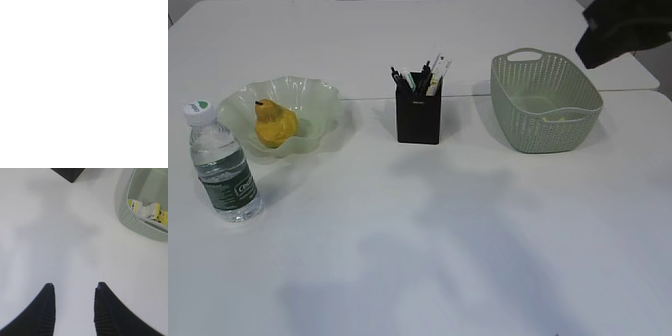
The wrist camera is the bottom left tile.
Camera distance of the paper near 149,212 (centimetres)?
44.0
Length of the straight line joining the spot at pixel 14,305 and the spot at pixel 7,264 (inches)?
3.2
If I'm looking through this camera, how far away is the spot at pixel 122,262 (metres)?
0.430
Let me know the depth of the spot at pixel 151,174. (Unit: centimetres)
48.3
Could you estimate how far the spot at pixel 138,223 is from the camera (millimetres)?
375
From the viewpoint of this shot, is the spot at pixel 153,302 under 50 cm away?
yes
